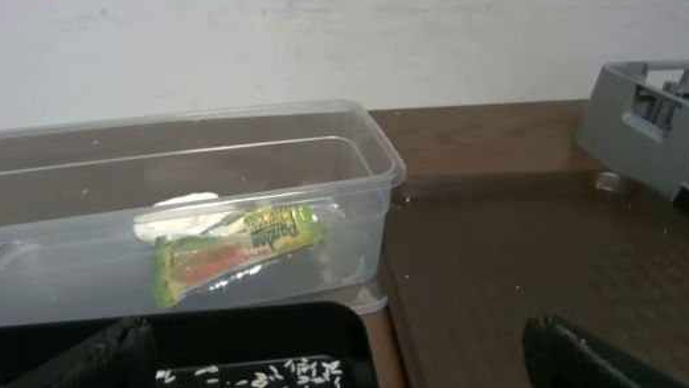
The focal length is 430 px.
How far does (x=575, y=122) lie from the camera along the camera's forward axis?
61.4 centimetres

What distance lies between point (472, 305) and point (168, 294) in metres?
0.21

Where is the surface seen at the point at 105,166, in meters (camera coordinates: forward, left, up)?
(0.339, 0.192, 0.022)

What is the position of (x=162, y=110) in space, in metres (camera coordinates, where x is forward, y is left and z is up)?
(0.567, 0.244, 0.111)

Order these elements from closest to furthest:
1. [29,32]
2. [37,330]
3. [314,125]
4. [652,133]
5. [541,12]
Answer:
[37,330], [314,125], [652,133], [29,32], [541,12]

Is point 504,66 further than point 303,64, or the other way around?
point 504,66

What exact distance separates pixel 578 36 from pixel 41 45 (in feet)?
2.37

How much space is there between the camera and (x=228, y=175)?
1.215 feet

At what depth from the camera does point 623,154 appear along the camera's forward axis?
0.48m

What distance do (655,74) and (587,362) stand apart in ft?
1.98

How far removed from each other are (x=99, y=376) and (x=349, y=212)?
204mm

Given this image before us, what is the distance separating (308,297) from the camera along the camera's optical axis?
31.0cm

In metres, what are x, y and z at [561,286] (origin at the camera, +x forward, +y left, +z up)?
(0.335, -0.168, -0.072)

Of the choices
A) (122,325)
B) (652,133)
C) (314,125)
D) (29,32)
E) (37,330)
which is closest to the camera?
(122,325)

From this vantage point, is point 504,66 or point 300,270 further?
point 504,66

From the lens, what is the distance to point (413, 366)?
27.3 centimetres

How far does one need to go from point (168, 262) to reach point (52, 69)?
0.41m

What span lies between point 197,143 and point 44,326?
0.17 m

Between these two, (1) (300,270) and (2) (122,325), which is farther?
(1) (300,270)

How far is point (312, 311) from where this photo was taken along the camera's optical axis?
0.26 metres

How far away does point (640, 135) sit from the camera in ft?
1.50

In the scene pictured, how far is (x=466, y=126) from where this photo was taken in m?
0.59

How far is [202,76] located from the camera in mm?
555
